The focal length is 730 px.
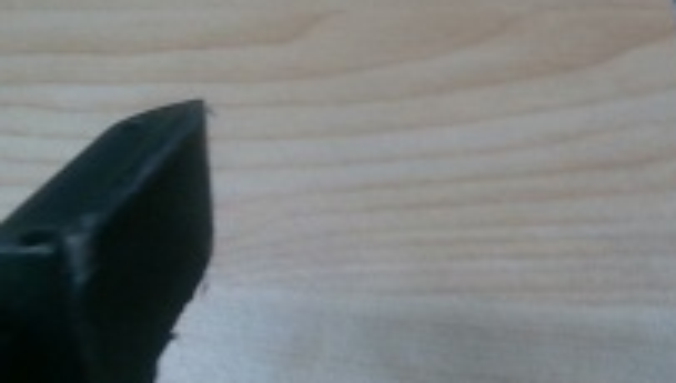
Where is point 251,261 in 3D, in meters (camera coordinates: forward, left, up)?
(0.153, 0.017, -0.014)

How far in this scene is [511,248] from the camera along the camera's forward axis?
14.5 cm

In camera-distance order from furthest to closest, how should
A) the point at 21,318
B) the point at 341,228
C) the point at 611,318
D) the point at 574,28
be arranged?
the point at 574,28 > the point at 341,228 > the point at 611,318 > the point at 21,318

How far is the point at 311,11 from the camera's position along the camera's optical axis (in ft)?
0.662

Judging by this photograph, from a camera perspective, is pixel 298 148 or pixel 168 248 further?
pixel 298 148

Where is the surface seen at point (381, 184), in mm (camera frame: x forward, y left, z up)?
(160, -10, 2)

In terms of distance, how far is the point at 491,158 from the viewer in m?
0.160

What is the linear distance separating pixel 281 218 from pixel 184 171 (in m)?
0.067

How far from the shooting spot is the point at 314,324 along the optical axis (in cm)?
14.2

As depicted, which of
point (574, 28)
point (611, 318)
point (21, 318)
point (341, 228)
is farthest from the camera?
point (574, 28)

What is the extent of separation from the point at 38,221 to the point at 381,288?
3.27 inches

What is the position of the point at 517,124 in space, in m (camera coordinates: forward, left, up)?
(0.165, -0.042, 0.015)

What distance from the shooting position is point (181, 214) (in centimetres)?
9.3

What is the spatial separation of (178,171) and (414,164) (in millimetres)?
81

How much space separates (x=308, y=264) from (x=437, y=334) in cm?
3.1

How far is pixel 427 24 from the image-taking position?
19.1 centimetres

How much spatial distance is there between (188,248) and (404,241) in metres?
0.064

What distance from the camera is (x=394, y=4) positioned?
0.652 feet

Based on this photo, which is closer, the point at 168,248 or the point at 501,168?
the point at 168,248

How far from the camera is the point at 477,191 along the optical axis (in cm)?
15.5

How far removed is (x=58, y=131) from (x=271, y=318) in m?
0.080

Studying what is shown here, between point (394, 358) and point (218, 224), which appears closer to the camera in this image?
point (394, 358)

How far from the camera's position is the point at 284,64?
18.9 centimetres
